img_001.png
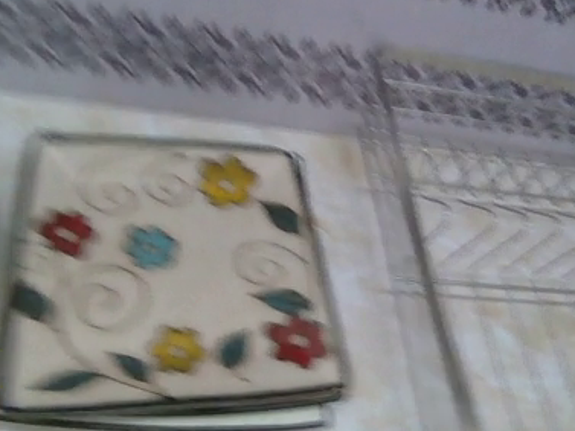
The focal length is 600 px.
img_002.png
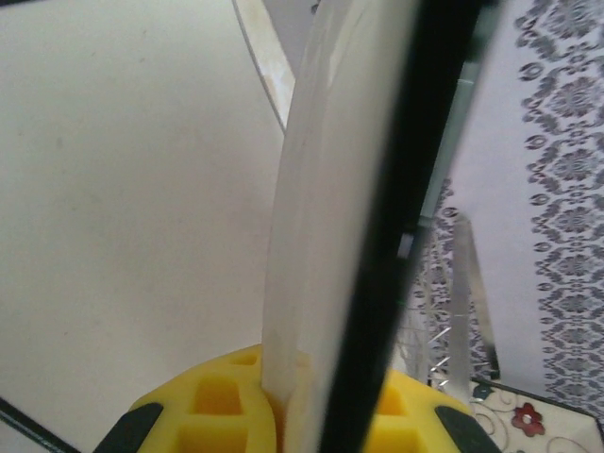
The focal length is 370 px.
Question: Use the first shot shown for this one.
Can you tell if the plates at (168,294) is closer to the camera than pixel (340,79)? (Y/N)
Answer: Y.

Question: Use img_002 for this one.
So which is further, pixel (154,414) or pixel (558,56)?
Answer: pixel (558,56)

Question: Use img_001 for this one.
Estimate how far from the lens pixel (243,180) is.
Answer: The camera is 489 mm from pixel (243,180).

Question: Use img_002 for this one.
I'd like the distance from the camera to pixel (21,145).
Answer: I'd estimate 131 mm.

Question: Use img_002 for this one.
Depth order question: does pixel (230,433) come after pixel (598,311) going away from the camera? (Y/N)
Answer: N.

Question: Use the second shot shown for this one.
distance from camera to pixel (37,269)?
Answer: It's 131 mm away.

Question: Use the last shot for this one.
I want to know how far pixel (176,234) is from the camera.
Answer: Roughly 189 mm.

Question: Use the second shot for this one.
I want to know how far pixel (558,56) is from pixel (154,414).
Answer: About 327 mm apart.

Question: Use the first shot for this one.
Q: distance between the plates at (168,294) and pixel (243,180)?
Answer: roughly 120 mm

